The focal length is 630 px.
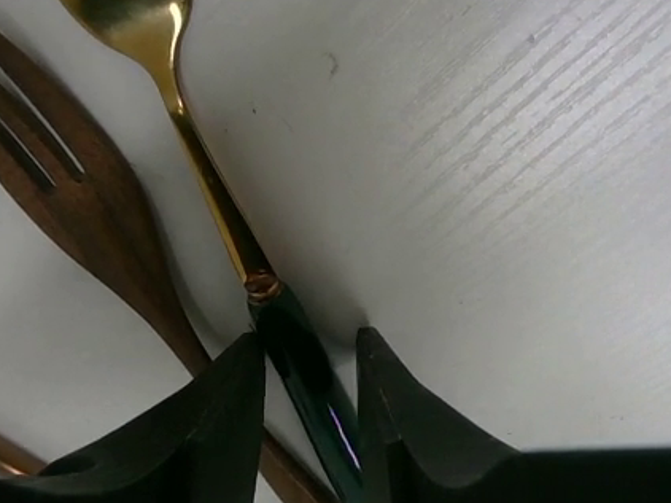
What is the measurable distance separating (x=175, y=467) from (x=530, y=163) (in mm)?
92

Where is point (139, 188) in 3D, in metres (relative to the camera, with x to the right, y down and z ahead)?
(-0.040, -0.013, 0.128)

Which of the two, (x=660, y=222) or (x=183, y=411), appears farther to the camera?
(x=660, y=222)

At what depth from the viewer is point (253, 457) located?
0.12 metres

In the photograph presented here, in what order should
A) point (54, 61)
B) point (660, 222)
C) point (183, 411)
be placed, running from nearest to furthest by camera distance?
1. point (183, 411)
2. point (54, 61)
3. point (660, 222)

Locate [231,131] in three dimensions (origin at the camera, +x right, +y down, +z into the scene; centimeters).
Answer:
(-2.0, -2.3, 12.3)

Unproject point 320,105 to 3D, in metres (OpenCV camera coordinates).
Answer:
(-0.003, -0.028, 0.121)

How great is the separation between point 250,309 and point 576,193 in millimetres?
75

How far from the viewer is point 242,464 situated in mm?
109

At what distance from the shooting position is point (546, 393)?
16.3 cm

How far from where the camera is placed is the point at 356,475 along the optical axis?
16.5 cm

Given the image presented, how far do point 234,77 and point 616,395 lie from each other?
126mm

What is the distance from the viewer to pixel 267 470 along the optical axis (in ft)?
0.56

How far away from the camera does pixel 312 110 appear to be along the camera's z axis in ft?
0.40

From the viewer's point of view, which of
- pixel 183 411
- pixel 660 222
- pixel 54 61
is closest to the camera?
pixel 183 411

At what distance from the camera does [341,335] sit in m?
0.15

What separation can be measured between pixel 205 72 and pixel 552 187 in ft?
0.24

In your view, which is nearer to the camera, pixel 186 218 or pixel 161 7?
pixel 161 7

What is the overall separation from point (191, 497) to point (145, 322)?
0.267 feet

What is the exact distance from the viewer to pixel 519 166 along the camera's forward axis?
12.9cm

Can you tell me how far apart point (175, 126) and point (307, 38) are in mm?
30

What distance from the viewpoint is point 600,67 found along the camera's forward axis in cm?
11.8
